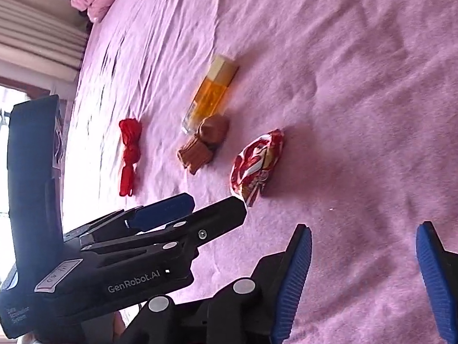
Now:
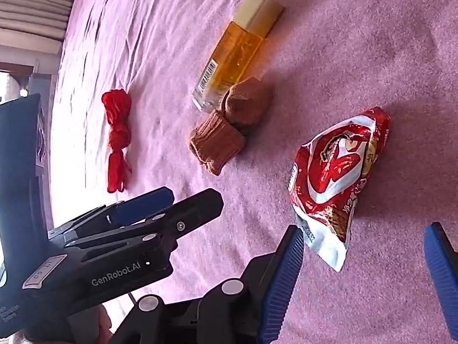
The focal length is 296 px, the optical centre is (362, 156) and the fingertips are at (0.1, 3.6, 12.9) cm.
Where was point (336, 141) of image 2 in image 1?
[252, 149]
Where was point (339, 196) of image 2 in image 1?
[246, 179]
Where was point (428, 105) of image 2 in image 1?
[306, 126]
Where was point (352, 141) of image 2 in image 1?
[259, 148]
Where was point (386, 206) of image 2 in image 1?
[280, 189]
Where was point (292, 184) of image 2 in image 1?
[230, 176]
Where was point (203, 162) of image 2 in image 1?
[185, 167]
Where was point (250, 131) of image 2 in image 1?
[215, 147]
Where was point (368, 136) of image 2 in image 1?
[267, 145]
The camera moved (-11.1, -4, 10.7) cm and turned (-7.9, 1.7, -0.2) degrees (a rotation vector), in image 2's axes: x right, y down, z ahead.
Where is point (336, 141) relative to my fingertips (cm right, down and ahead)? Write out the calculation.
Match in image 1: (252, 149)
Lens distortion: too large to triangulate
Depth ≈ 19.4 cm
Right of the camera = (x - centre x) × depth / focal length = (336 - 362) × 19.4 / 296 = -1.7 cm
Down from the camera = (y - centre y) × depth / focal length = (141 - 156) × 19.4 / 296 = -1.0 cm
From the fingertips = (right, down, depth) - fingertips = (-1.7, -1.0, 19.4) - (0.1, 3.6, 12.9) = (-1.8, -4.6, 6.5) cm
Between the fingers? no
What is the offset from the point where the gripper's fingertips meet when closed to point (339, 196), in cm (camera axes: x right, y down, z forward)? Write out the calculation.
Match in image 1: (246, 179)
Lens distortion: too large to triangulate
Depth ≈ 16.8 cm
Right of the camera = (x - centre x) × depth / focal length = (339 - 362) × 16.8 / 296 = -1.3 cm
Down from the camera = (y - centre y) × depth / focal length = (196 - 156) × 16.8 / 296 = 2.3 cm
From the fingertips = (right, down, depth) - fingertips = (-1.3, 2.3, 16.8) - (0.1, 3.6, 12.9) = (-1.4, -1.3, 3.9) cm
Between the fingers? no
